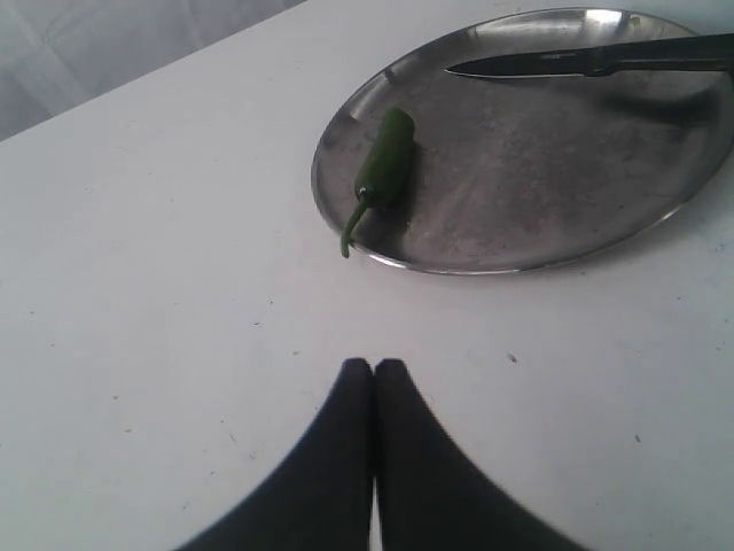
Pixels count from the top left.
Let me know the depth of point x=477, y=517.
6.5 centimetres

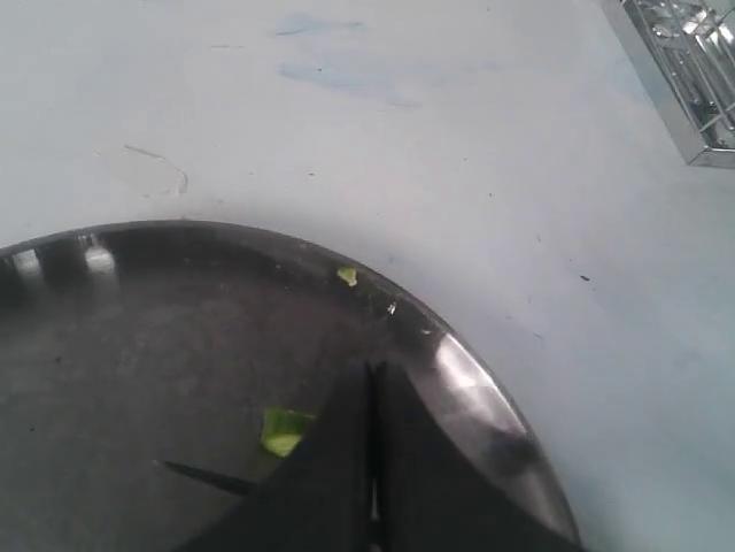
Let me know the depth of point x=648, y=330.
27.4 centimetres

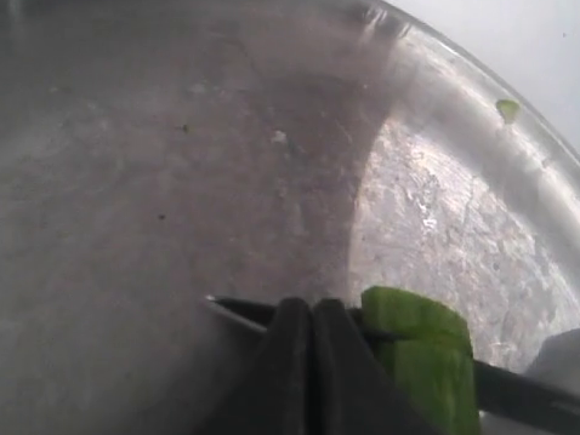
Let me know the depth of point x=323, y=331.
10.1 centimetres

